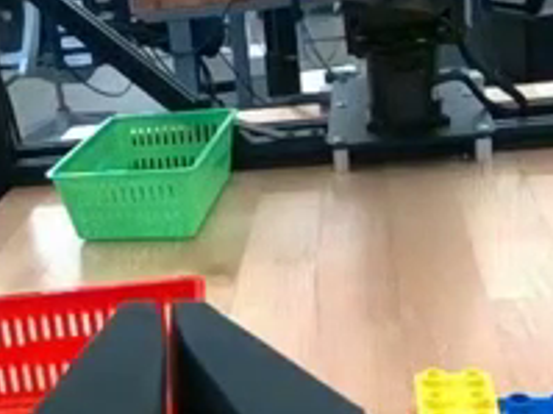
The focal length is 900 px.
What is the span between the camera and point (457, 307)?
1.712 ft

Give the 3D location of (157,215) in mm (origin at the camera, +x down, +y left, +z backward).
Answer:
(6, 86, -640)

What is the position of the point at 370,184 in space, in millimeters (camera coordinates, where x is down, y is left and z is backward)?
(-17, -68, -714)

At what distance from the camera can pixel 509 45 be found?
2611mm

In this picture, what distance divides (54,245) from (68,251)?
0.79 inches

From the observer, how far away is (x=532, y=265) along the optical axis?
22.26 inches

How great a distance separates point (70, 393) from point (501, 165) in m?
0.675

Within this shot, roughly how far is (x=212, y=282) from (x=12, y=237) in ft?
0.648

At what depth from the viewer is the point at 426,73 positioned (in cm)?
74.5

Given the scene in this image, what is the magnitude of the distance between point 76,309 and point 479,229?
0.290 metres

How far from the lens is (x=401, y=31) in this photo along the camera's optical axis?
28.66 inches

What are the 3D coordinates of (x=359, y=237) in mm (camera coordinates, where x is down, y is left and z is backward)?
(20, -52, -622)

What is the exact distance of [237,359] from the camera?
0.287 feet

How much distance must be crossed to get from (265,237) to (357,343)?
0.159m

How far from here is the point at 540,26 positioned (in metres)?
2.539

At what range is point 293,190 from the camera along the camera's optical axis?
71.8 centimetres

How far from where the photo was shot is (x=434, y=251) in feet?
1.945
